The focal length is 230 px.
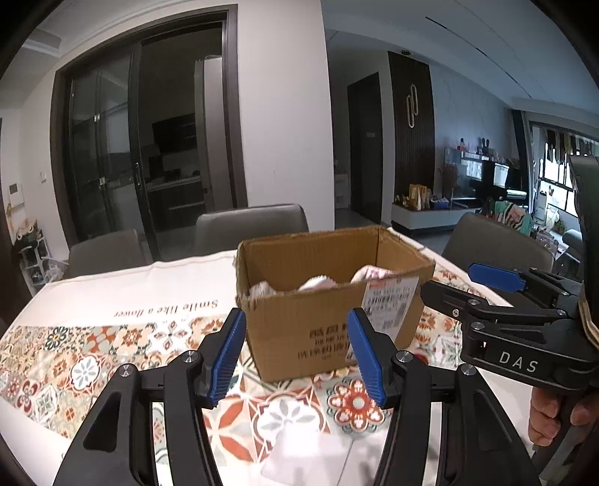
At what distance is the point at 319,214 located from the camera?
5.167 ft

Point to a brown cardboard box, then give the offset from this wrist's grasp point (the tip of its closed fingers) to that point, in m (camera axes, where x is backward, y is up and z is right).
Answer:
[322, 329], offset (-0.111, -0.047, 0.028)

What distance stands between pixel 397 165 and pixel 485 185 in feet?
6.059

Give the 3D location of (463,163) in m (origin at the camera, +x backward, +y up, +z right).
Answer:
(-2.421, 1.283, 2.342)

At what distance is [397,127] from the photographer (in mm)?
2133

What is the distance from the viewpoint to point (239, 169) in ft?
4.362

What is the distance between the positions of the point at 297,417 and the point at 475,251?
1.966 ft

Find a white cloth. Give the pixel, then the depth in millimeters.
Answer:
(300, 445), 191 millimeters

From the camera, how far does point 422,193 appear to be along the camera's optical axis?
2185mm

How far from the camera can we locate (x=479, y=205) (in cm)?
253.6

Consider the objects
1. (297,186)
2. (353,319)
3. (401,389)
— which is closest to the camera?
(401,389)

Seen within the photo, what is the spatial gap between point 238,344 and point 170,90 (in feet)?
12.600

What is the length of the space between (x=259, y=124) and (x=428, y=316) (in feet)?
4.400

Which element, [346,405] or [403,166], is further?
[403,166]

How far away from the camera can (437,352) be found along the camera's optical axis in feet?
0.945

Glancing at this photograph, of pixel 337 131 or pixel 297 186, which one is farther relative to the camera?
pixel 337 131

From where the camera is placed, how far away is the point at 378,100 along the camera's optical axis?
7.508 feet

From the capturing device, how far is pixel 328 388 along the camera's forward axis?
10.37 inches

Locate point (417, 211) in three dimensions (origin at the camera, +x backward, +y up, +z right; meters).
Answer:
(-2.184, 0.458, 1.284)

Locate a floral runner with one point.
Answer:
(75, 359)
